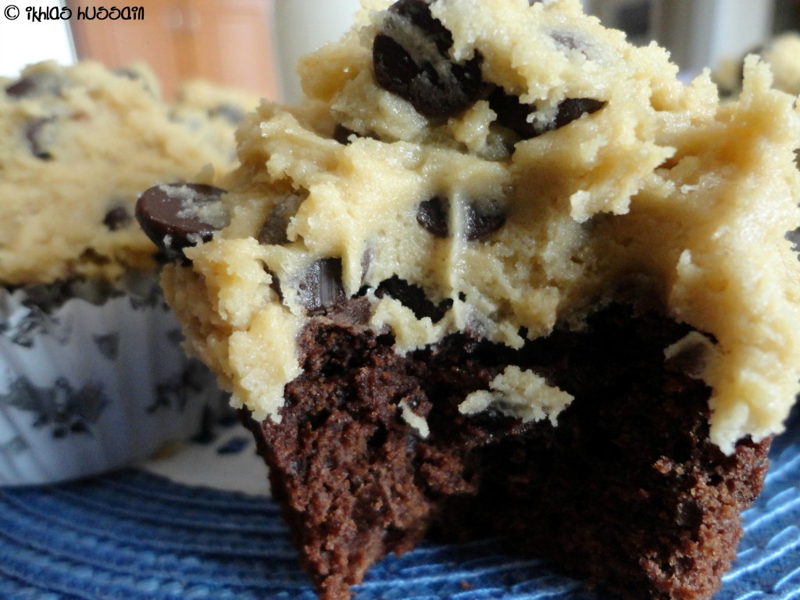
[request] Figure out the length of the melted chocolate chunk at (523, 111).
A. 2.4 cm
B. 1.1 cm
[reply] B. 1.1 cm
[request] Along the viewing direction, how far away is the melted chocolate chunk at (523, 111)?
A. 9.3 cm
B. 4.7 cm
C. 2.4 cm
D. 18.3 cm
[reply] A. 9.3 cm
